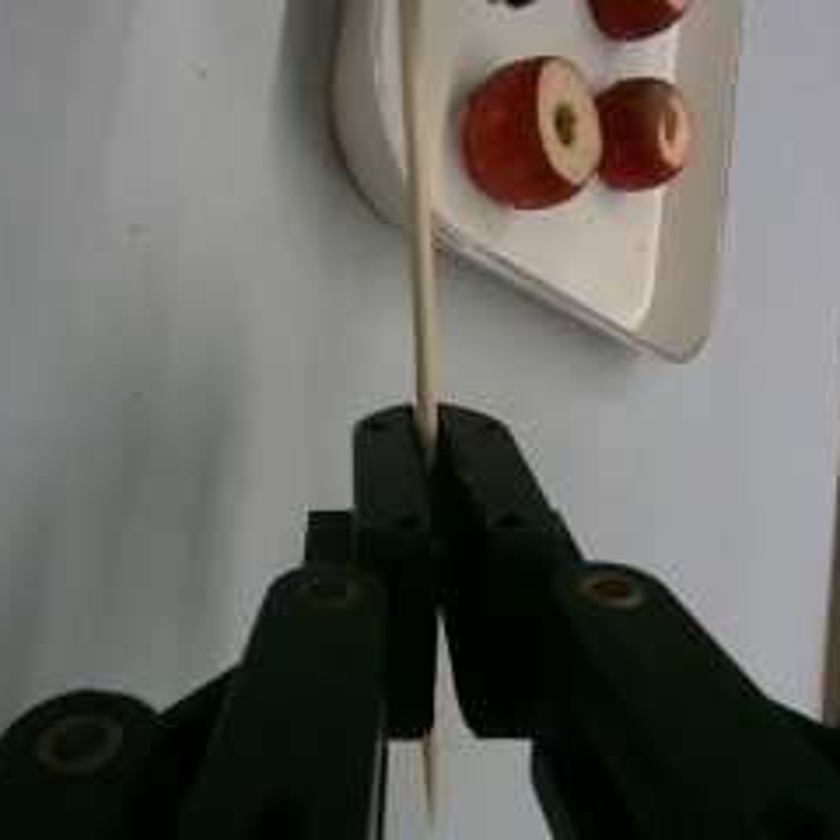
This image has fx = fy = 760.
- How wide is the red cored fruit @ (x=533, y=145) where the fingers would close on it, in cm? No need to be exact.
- 3 centimeters
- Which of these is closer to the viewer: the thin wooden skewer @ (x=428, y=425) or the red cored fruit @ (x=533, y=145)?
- the thin wooden skewer
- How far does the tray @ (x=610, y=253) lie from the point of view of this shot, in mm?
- 213 millimeters
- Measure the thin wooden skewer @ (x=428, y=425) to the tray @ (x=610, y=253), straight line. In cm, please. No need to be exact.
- 14 centimeters
